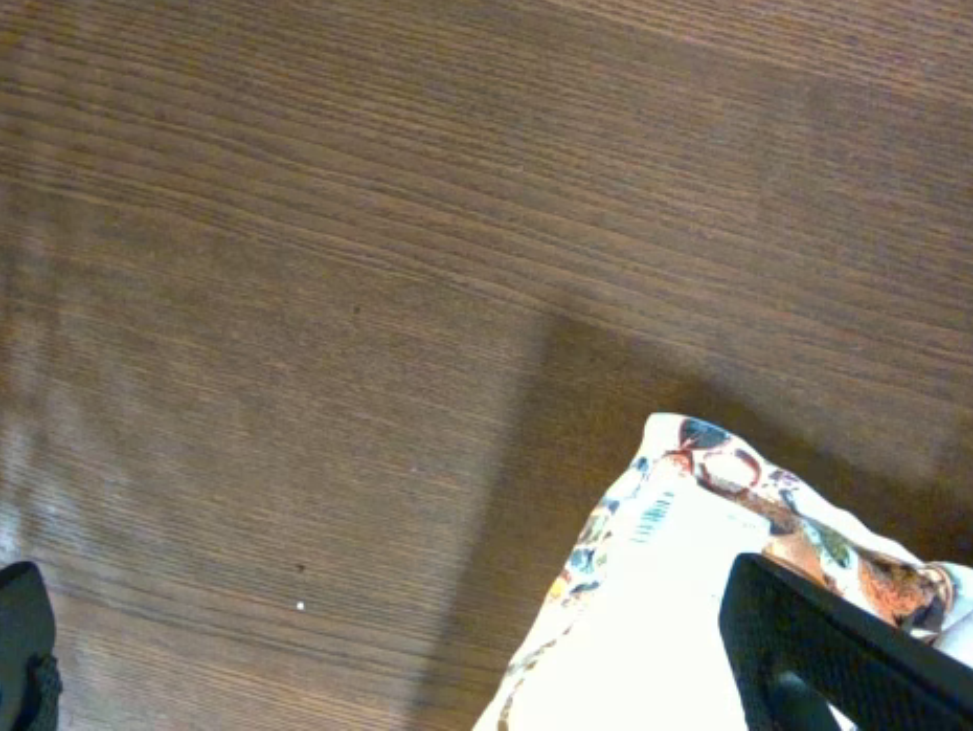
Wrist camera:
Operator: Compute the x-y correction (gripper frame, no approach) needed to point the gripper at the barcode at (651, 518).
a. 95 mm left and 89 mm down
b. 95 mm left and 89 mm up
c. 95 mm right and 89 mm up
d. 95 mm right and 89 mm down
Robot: d
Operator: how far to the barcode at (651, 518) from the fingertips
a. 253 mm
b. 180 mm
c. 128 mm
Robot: b
